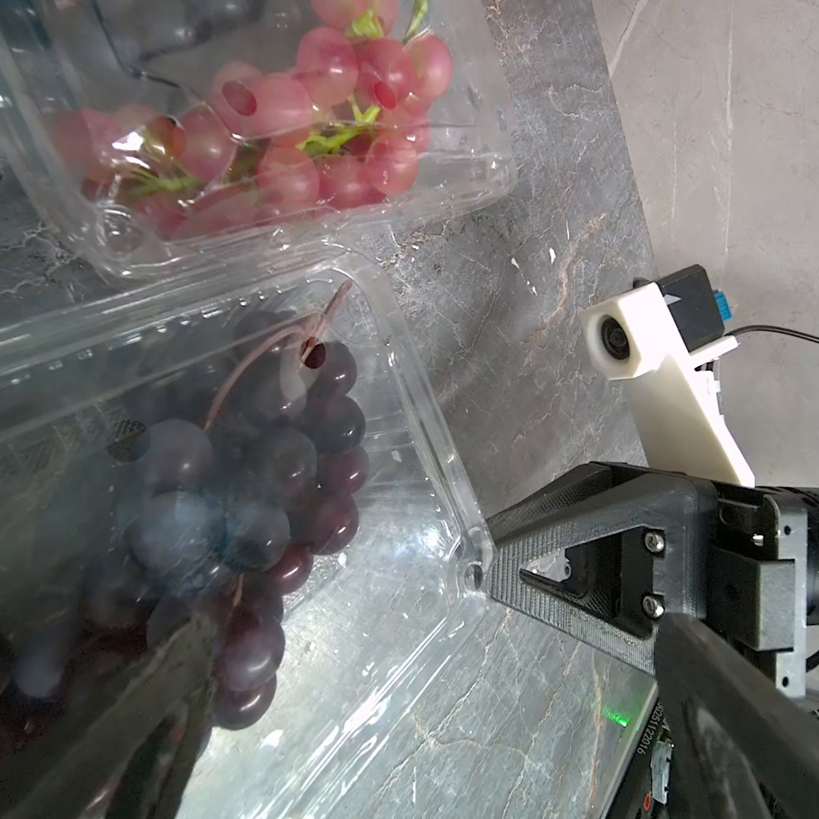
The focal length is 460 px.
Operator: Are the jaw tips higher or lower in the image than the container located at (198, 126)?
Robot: lower
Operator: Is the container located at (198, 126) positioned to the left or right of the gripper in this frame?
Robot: left
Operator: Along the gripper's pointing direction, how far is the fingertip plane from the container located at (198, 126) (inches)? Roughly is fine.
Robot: 4
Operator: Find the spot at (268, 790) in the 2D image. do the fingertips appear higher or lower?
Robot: higher
